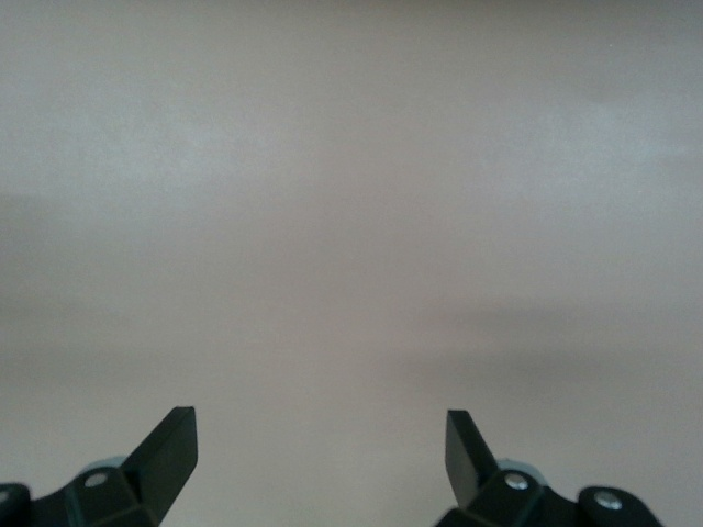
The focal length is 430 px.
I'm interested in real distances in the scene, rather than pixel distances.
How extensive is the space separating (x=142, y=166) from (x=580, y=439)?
713 mm

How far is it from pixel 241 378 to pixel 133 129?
35.7 cm

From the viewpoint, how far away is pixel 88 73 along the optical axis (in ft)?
1.746

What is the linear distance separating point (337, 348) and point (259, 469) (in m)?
0.210

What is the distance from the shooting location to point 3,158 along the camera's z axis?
1.779 feet

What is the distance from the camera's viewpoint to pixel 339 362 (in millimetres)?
585

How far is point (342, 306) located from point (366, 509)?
0.304 metres

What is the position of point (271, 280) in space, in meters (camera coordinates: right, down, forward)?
(-0.110, 0.020, 0.569)

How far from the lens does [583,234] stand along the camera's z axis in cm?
57.1

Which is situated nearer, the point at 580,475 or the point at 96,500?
the point at 96,500

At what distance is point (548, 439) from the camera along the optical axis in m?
0.606

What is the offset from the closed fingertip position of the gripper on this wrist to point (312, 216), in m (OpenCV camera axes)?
(-0.044, -0.123, 0.397)

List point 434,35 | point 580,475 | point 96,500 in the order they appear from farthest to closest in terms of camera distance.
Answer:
point 580,475 → point 434,35 → point 96,500

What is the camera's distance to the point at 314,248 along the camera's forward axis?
1.855ft

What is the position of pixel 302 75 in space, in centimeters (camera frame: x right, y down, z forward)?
(-6.6, -24.2, 53.8)

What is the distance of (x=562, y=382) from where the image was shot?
1.954ft

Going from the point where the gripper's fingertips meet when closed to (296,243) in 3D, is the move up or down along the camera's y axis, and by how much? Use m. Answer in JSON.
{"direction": "up", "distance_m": 0.089}

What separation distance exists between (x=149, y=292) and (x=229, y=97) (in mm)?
277

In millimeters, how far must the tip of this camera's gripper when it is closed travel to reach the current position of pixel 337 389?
441

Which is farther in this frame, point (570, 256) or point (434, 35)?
point (570, 256)

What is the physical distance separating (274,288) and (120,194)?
0.767 feet

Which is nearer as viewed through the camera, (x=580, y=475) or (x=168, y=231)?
(x=168, y=231)

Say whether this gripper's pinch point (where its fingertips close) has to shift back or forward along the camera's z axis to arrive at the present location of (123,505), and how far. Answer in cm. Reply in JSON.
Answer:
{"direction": "back", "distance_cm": 6.5}

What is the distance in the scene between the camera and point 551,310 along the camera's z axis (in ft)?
1.912

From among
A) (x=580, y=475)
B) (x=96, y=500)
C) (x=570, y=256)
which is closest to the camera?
(x=96, y=500)

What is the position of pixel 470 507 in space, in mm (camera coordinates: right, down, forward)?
(27, 56, 97)

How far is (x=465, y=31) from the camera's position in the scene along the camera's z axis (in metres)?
0.536
